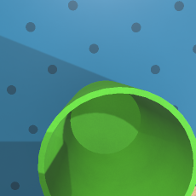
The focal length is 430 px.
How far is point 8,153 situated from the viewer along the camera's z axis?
0.309 meters

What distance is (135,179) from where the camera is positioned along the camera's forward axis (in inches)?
10.42

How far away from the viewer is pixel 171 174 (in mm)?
236

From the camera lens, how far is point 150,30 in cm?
29.7

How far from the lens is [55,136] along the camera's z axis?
0.776ft

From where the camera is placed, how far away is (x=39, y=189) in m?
0.315

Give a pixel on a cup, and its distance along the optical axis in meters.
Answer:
[118,162], 0.293 meters
